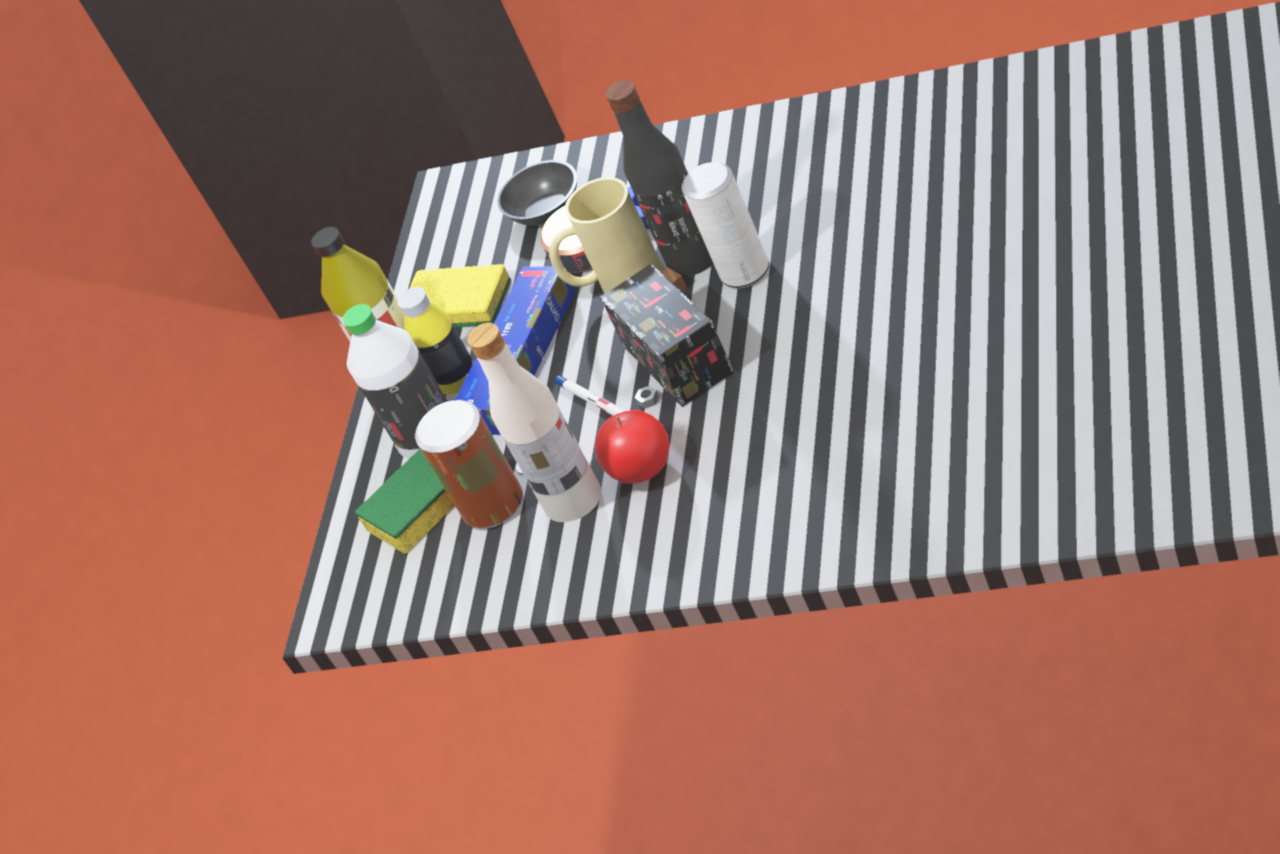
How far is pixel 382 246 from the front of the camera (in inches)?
151.50

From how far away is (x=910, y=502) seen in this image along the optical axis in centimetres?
205.1

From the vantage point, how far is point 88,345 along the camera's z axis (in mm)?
4162

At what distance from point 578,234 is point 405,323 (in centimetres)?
20.0

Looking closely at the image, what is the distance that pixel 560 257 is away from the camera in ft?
7.94

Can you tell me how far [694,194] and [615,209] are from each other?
0.321 ft

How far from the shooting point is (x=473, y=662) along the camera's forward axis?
3292 millimetres

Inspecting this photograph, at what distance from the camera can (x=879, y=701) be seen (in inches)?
117.89

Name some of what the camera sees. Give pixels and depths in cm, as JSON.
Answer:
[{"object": "sponge", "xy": [466, 292], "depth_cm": 244.0}, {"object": "can", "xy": [469, 464], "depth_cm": 215.0}]

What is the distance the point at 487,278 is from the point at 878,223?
1.411 feet

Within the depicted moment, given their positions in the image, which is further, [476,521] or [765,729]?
[765,729]

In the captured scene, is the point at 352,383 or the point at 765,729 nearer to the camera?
the point at 765,729

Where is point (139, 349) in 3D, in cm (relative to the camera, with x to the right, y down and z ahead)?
(-90.9, -14.1, 409.9)

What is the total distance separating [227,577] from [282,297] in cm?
59.8

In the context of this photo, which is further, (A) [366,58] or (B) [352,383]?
(B) [352,383]

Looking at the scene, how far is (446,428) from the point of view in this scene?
2148mm

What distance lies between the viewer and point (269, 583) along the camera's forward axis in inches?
139.98

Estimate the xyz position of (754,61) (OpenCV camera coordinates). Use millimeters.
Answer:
(206, -657, 4060)
